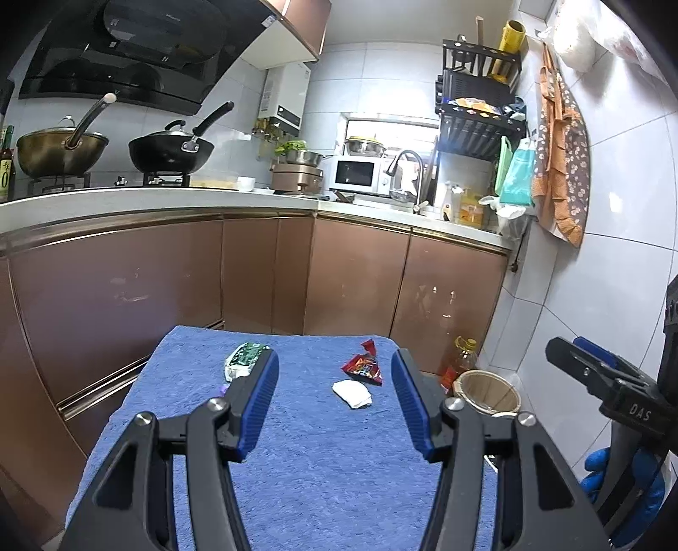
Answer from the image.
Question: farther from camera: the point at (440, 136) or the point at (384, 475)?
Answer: the point at (440, 136)

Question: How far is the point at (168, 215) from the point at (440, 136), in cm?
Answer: 131.4 centimeters

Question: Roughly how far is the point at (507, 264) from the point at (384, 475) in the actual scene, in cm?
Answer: 99.8 centimeters

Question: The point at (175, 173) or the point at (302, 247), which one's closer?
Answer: the point at (175, 173)

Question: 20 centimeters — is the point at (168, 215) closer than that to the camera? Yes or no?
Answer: no

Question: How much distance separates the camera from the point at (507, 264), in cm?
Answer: 93.5 centimeters

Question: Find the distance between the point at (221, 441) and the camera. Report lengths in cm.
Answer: 6.3 centimeters

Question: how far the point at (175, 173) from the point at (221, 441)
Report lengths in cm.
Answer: 90.2 centimeters

